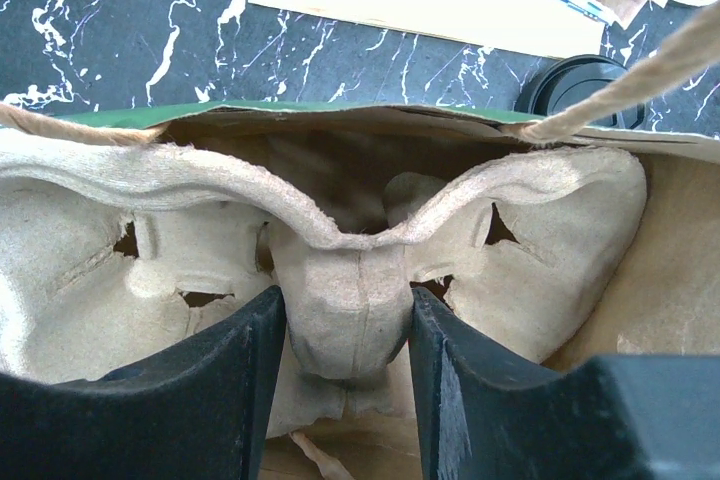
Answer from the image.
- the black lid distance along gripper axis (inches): 7.7
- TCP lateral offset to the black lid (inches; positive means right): 6.3
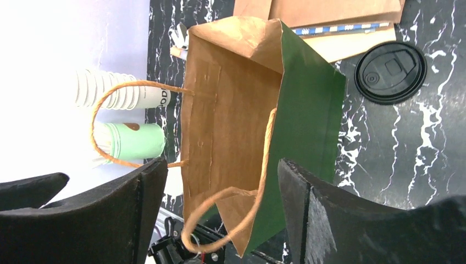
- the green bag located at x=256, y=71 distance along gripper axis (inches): 8.4
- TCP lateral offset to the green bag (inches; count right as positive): 1.7
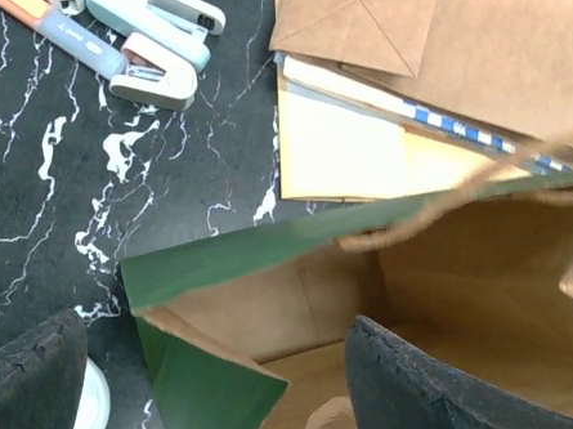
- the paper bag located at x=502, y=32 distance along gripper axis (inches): 14.2
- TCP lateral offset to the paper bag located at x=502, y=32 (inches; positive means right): 9.4
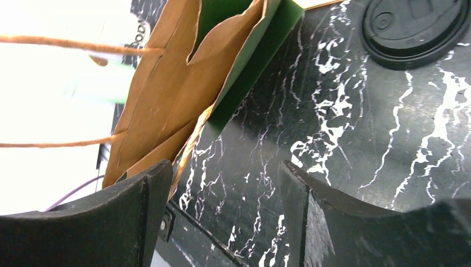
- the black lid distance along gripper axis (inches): 5.0
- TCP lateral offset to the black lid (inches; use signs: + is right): 6.7
